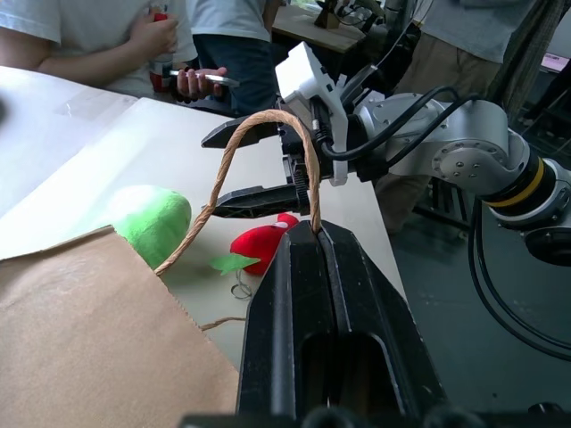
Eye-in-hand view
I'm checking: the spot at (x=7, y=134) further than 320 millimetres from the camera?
Yes.
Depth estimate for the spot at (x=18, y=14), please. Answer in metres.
0.634 metres.
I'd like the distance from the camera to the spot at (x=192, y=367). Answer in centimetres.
10.8 centimetres.
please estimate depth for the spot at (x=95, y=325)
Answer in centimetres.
12.0 centimetres.
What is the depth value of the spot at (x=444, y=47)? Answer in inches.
43.0 inches.
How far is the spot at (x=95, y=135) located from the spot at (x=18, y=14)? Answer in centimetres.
38.1 centimetres.
